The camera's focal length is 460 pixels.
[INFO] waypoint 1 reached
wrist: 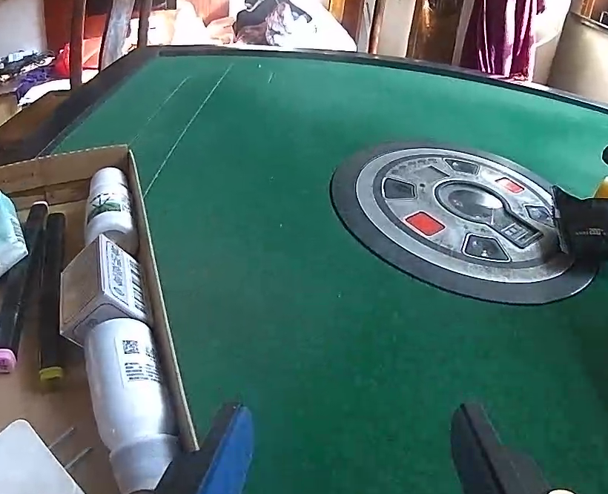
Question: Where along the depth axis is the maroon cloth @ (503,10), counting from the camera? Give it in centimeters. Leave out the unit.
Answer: 109.4

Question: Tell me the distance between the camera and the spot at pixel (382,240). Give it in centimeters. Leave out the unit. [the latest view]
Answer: 31.0

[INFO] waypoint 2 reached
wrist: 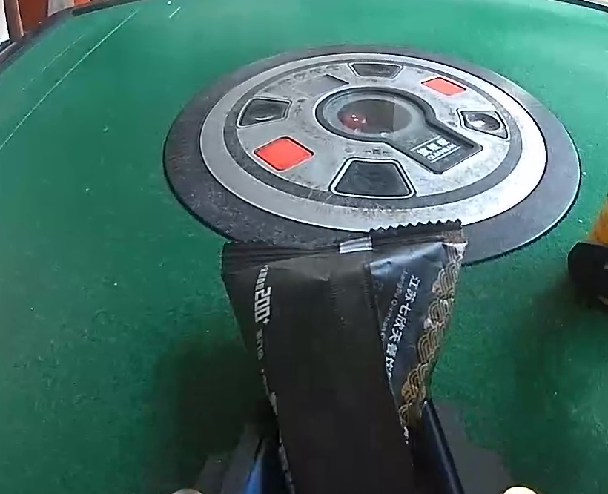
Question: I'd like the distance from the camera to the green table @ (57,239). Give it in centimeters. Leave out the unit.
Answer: 19.5

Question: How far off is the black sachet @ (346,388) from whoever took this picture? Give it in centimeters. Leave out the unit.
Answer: 9.3

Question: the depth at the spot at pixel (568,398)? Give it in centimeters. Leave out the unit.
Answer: 12.4

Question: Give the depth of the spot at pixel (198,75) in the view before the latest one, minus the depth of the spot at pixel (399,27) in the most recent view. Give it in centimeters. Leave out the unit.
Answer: 21.5

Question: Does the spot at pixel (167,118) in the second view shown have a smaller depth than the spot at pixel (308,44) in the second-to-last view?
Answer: Yes.

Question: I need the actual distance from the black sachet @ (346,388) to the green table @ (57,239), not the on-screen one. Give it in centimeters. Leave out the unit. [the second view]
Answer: 16.7

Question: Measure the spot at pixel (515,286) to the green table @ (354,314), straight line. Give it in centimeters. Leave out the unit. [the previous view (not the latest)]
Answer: 11.5

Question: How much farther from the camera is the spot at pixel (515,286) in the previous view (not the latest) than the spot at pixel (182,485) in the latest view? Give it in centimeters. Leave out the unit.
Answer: 16.5

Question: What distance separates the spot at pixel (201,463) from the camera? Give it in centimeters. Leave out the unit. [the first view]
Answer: 8.8

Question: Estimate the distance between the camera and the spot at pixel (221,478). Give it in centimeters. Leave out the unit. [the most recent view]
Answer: 8.2

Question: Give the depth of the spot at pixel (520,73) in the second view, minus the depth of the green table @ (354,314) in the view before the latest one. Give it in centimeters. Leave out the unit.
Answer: 4.3

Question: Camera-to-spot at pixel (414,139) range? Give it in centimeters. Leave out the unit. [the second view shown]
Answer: 22.9

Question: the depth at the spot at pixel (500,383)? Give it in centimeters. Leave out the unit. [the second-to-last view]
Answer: 21.9

